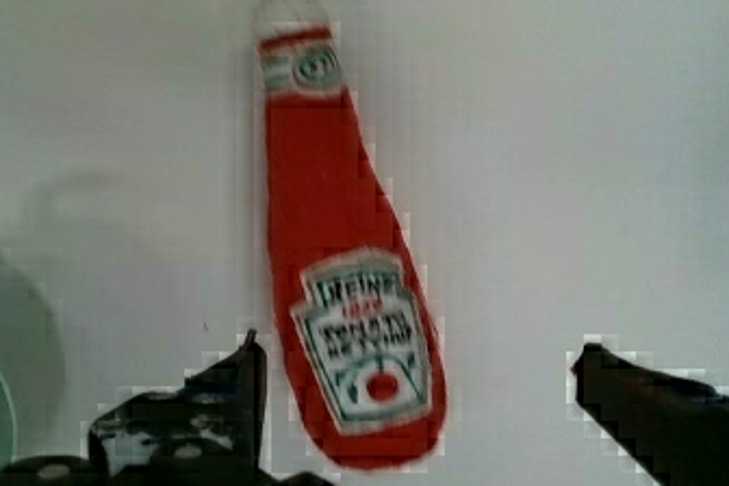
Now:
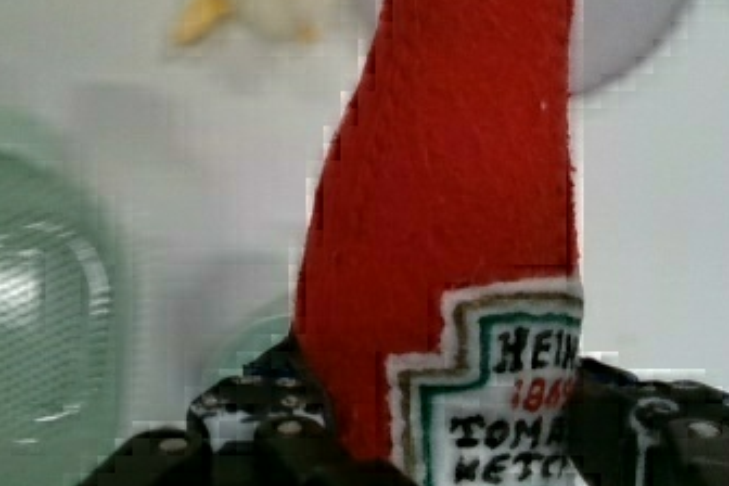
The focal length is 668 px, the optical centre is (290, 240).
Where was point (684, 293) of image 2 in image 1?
out of view
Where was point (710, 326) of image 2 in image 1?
out of view
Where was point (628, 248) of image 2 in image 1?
out of view
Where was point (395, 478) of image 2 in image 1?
on the gripper
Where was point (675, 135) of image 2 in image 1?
out of view
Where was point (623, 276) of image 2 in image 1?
out of view
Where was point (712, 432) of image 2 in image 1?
on the gripper
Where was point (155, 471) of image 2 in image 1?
on the gripper
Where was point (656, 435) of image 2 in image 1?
on the gripper
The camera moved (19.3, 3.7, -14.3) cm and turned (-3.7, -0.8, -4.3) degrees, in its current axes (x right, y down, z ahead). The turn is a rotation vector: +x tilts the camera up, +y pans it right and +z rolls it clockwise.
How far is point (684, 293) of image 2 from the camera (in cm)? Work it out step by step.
In image 1: out of view, so can't triangulate
Estimated depth: about 45.7 cm
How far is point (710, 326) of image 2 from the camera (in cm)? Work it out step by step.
In image 1: out of view, so can't triangulate
Estimated depth: about 45.5 cm
